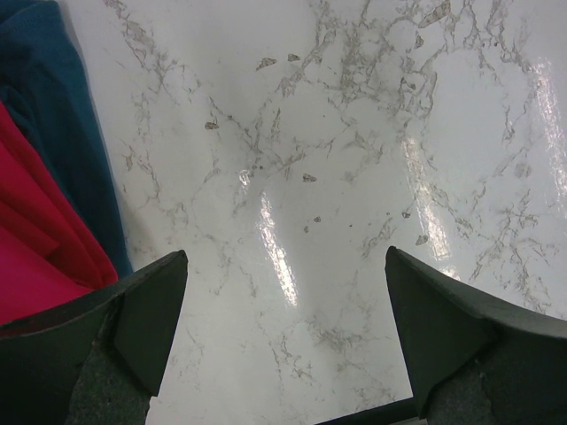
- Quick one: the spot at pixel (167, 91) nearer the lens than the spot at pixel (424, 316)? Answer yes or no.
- no
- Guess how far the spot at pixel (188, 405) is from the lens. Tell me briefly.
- Maybe 0.319 m.
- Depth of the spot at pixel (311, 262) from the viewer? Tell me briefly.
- 0.287 m, roughly.
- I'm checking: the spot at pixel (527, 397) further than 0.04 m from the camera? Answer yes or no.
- yes
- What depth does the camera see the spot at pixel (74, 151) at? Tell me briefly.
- About 0.264 m.
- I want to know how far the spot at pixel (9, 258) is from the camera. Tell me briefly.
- The camera is 0.194 m from the spot at pixel (9, 258).
